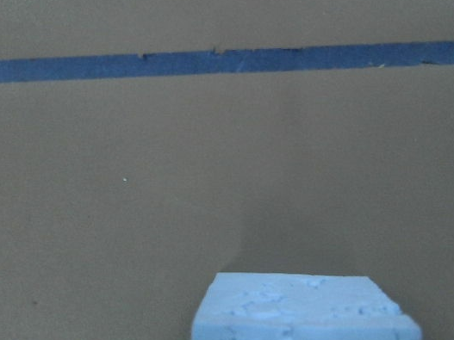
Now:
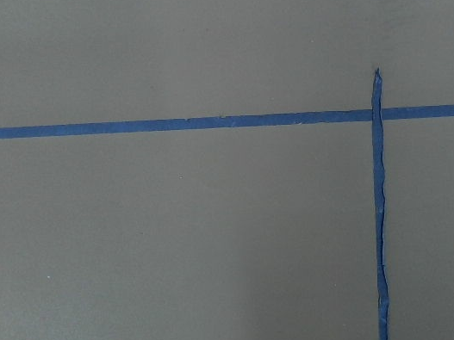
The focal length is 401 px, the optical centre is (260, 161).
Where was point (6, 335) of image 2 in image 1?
out of view
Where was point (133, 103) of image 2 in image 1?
[31, 23]
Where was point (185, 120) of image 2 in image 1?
[139, 57]
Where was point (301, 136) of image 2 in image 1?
[383, 93]
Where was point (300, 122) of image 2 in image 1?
[381, 64]
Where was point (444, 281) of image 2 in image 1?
out of view
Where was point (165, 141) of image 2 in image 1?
[95, 102]
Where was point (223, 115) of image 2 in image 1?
[220, 49]
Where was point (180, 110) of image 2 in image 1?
[129, 37]
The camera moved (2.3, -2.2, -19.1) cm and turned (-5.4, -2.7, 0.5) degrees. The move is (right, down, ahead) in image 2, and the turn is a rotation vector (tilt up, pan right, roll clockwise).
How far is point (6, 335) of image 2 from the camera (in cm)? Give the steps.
Same point in image 1: out of view, so can't triangulate
Estimated depth ≈ 37.8 cm
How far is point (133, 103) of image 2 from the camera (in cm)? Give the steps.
Same point in image 1: (31, 23)
Lens distortion: small
Without the rotation = (31, 23) rotated by (5.4, 2.7, -0.5) degrees = (46, -15)
Shift in y = -15 − 103 = -118 px
Pixels from centre = -15 − 161 = -176 px
Depth = (focal length × move down − pixels from centre × move ahead) ÷ shift = (401 × (-2.2) − (-176) × (-19.1)) ÷ (-118) = (-882.2 − 3361.6) ÷ (-118) = -4243.8 ÷ (-118) = 36.0 cm
